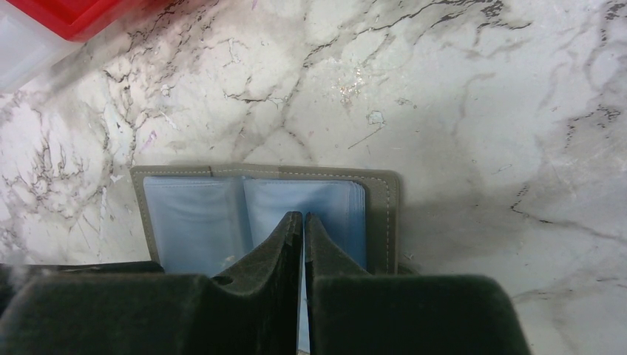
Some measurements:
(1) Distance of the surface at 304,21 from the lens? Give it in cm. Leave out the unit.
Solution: 13.3
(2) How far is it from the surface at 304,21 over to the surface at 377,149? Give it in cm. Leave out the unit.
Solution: 6.1
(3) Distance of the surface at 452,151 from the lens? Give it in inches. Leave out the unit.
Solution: 4.6
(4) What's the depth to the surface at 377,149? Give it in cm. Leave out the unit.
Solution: 13.1
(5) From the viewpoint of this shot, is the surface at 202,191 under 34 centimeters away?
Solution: yep
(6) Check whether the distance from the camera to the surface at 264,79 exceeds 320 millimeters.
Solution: nope
